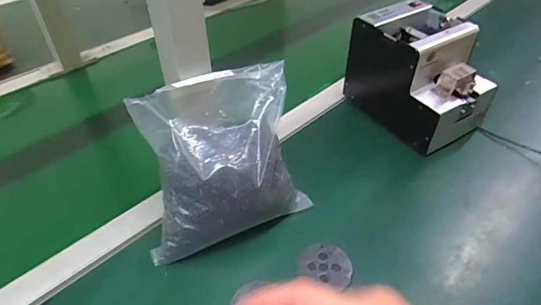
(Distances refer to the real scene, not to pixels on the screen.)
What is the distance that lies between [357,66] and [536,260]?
0.345 m

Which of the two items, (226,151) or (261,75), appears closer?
(226,151)

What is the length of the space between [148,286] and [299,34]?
991 millimetres

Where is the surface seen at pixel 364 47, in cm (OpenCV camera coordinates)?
(13.9, -15.5, 58.4)

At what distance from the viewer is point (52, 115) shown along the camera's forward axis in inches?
34.42

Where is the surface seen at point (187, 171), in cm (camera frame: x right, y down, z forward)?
(-8.4, 1.9, 39.9)

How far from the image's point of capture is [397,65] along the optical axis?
0.543 meters

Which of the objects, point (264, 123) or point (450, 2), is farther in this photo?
point (450, 2)

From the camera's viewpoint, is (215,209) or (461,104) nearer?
(215,209)

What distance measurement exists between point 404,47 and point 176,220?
14.25 inches

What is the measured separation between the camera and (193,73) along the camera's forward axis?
1.388 ft

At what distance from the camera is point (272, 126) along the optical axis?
44.9 centimetres

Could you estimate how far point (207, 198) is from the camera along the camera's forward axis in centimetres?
40.9

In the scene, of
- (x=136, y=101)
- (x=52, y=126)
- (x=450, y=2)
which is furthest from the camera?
(x=450, y=2)

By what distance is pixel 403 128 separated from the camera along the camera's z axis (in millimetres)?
580

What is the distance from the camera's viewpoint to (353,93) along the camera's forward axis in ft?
2.105

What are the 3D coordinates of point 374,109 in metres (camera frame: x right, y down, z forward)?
(0.163, -0.067, 0.618)

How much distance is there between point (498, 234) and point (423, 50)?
0.243m

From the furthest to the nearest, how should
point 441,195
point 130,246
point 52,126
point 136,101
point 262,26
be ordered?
point 262,26 > point 52,126 > point 441,195 > point 130,246 > point 136,101

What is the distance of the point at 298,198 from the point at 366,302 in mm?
286

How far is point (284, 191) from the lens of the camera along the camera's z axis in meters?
0.470

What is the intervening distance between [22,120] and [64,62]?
0.595 feet

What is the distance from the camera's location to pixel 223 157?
421 millimetres
